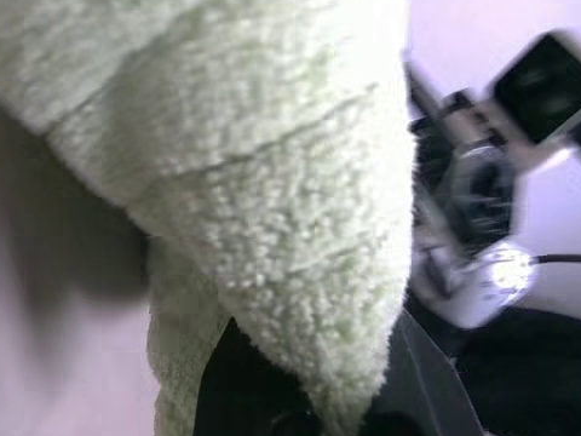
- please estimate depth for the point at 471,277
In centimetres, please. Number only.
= 34
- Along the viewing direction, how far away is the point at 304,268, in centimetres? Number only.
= 6
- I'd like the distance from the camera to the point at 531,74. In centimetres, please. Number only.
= 23
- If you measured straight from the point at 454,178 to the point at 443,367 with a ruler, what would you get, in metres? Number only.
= 0.16
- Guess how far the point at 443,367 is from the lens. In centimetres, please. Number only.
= 7
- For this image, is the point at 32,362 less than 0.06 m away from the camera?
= No.
